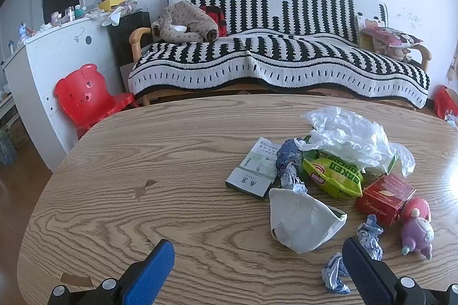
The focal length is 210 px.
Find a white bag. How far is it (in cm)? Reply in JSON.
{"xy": [302, 220], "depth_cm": 18.2}
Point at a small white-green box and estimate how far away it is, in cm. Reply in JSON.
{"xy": [255, 174], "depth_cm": 27.7}
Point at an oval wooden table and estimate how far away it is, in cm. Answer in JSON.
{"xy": [127, 206], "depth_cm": 25.6}
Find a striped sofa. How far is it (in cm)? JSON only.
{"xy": [276, 54], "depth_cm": 80.3}
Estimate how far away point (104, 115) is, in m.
0.77
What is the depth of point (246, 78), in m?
0.86
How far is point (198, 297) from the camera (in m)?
0.18
